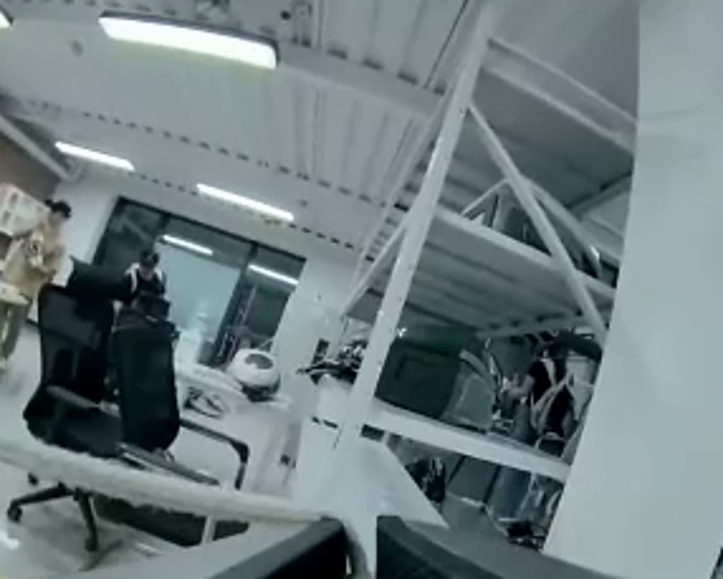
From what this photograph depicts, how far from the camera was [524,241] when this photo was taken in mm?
883

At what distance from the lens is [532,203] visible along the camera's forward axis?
0.76m

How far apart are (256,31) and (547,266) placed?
246.3cm

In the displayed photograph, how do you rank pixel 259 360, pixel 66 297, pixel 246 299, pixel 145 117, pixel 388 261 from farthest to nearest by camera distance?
1. pixel 246 299
2. pixel 145 117
3. pixel 259 360
4. pixel 66 297
5. pixel 388 261

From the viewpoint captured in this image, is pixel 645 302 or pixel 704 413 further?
pixel 645 302

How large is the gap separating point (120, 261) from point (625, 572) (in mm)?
5898

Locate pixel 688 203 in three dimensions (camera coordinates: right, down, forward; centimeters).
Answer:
(61.2, -17.8, 59.1)

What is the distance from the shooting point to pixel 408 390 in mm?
976

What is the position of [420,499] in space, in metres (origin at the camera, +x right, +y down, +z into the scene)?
(0.262, 0.917, 1.515)

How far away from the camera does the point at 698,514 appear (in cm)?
43.5

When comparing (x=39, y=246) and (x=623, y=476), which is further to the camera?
(x=39, y=246)

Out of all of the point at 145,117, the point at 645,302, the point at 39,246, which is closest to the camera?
the point at 645,302

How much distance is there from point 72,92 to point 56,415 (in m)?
4.13

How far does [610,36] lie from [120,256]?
5.70m

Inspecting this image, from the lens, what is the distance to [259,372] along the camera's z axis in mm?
2110

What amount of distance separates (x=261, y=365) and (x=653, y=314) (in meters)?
1.98

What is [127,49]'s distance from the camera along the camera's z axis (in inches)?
106.19

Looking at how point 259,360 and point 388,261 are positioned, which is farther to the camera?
point 259,360

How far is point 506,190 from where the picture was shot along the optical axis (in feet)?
2.98

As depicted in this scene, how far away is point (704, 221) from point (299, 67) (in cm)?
232.5

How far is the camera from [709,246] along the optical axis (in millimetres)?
539

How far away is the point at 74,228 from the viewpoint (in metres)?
4.80

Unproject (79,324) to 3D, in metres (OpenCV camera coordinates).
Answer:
(-1.286, 0.134, 1.517)
